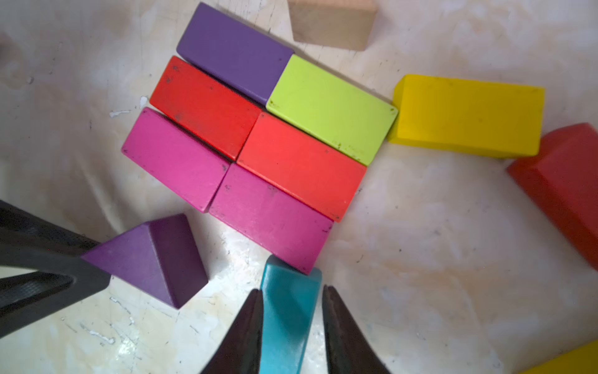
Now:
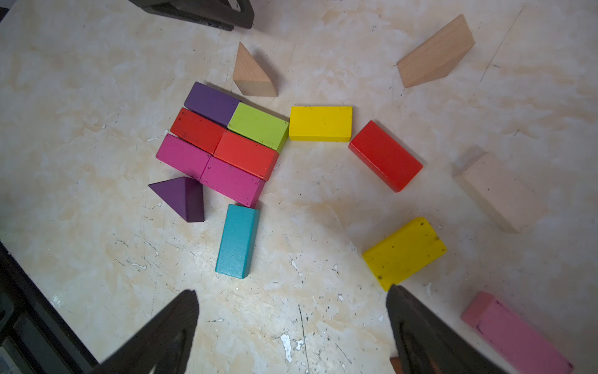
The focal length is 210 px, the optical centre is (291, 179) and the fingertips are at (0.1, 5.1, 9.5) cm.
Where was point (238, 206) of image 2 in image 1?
[285, 270]
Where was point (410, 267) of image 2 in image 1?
out of view
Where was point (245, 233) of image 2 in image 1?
[299, 323]
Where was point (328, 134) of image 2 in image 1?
[485, 144]
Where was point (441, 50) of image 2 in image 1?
out of view
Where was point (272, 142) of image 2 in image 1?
[360, 149]
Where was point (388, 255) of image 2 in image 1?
out of view
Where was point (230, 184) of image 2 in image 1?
[270, 225]
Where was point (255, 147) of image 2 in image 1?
[325, 156]
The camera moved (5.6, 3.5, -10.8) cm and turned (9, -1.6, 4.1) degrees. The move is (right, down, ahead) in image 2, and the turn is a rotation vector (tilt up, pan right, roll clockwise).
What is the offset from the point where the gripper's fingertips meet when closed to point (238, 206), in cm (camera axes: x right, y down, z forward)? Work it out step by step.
Match in image 1: (285, 270)
Lens distortion: small
Without the rotation = (285, 270) rotated by (-9, 1.6, -4.1) degrees = (299, 312)
Parallax in y = 312 - 206 = 106 px
Pixels from centre = 312 - 179 = 133 px
Depth = (focal length * move down - pixels from centre * move ahead) / parallax = (210 * 3.5 - 133 * (-10.8)) / 106 = (735 - (-1436.4)) / 106 = 2171.4 / 106 = 20.5 cm
Right of the camera = (x - centre x) * depth / focal length = (238 - 291) * 20.5 / 210 = -5.2 cm
Down from the camera = (y - centre y) * depth / focal length = (206 - 179) * 20.5 / 210 = 2.6 cm
From the fingertips = (right, down, depth) - fingertips = (-5.2, 2.6, 20.5) - (0.1, 5.1, 9.5) = (-5.3, -2.5, 11.0) cm
Is that point where the fingertips would close? no
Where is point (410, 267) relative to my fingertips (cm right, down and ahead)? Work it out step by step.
Match in image 1: out of view, so can't triangulate
Depth ~ 17.4 cm
Right of the camera ~ 9.9 cm
Down from the camera ~ 6.8 cm
From the fingertips = (right, down, depth) - fingertips = (9.9, 6.8, 17.4) - (0.1, 5.1, 9.5) = (9.8, 1.7, 7.9) cm
Is that point where the fingertips would close? no
